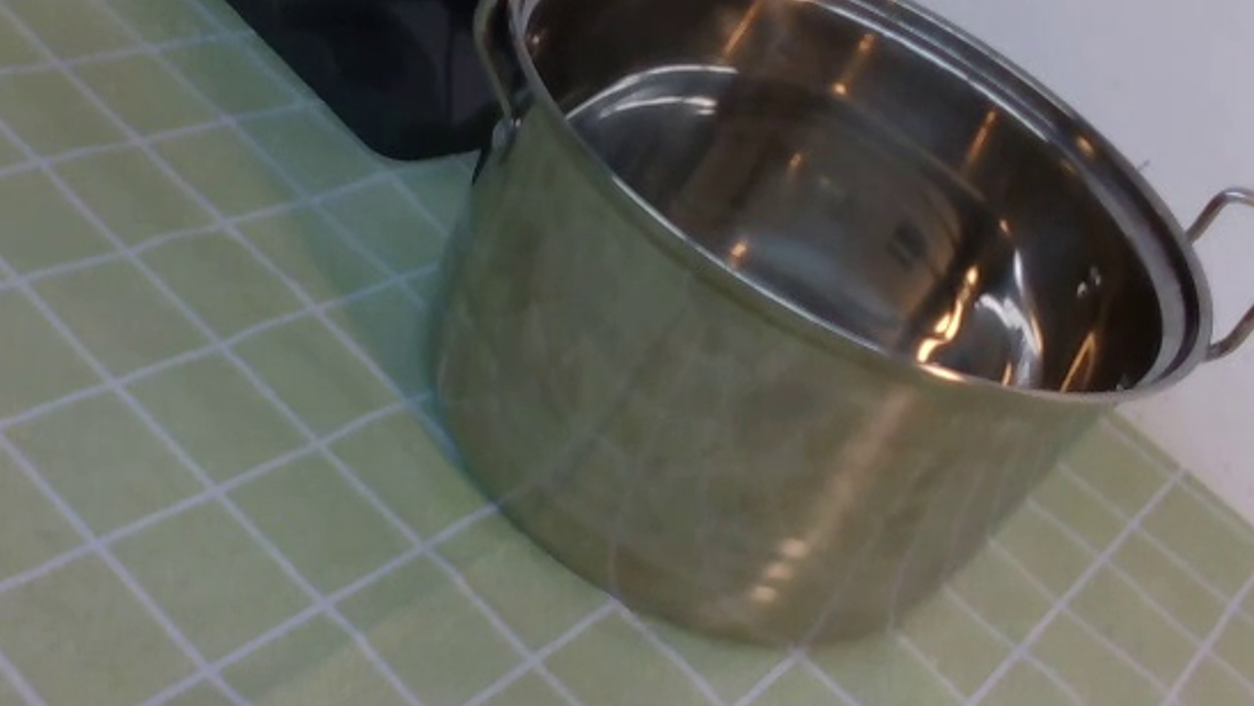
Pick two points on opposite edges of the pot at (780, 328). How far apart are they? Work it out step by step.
Real size ≈ 21.1 cm
Opposite edges: (461, 228), (1178, 381)
Apparent size = √((1178 − 461)² + (381 − 228)²) = 733 px
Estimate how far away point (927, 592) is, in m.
0.448
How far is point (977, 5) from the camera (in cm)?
62.4
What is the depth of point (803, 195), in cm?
52.1
